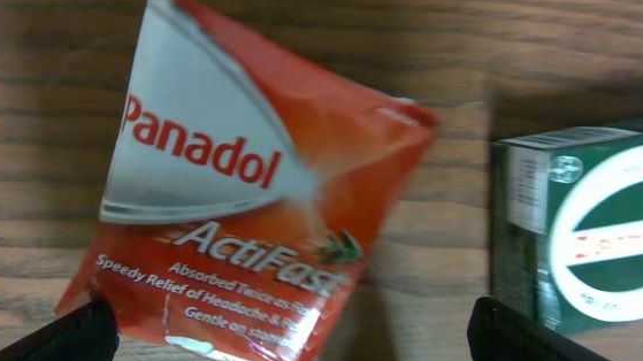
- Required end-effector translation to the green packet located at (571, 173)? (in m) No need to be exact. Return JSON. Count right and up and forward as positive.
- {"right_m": 0.08, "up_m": 0.03, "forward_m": 0.03}
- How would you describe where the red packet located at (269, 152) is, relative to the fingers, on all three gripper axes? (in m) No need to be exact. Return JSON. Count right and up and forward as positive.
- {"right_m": 0.00, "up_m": 0.04, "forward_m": 0.01}
